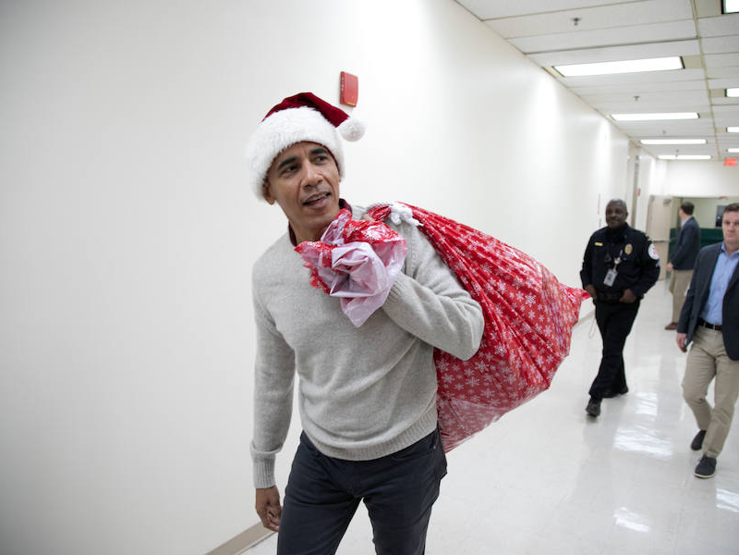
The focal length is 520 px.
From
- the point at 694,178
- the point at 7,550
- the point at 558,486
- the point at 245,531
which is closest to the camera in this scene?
the point at 7,550

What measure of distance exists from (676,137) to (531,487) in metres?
9.23

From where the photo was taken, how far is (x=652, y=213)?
12.3 meters

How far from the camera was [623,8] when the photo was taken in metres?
3.73

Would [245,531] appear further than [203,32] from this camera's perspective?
Yes

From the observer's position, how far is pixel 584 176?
7253mm

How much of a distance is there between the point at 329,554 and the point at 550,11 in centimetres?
395

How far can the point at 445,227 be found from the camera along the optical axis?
1.26 metres

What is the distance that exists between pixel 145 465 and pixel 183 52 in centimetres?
148

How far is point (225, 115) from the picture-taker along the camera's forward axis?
6.73 ft

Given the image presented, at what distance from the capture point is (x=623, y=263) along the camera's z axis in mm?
3700

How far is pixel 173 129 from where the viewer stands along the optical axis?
6.16ft

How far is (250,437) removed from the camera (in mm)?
2287

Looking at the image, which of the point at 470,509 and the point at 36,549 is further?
the point at 470,509

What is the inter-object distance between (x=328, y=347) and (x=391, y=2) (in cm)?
241

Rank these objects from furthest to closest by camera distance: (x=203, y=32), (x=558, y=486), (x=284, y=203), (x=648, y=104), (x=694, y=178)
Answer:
1. (x=694, y=178)
2. (x=648, y=104)
3. (x=558, y=486)
4. (x=203, y=32)
5. (x=284, y=203)

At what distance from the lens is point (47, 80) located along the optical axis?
5.07 ft

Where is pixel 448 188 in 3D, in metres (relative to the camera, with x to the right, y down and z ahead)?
(0.57, -0.64, 3.75)

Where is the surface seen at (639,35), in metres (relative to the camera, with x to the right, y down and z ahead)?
(2.25, -2.01, 4.30)

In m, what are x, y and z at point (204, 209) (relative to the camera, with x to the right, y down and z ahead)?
(-0.63, -0.26, 2.02)

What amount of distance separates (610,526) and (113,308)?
7.79 feet

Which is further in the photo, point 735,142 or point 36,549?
point 735,142

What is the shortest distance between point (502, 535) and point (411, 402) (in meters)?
1.55
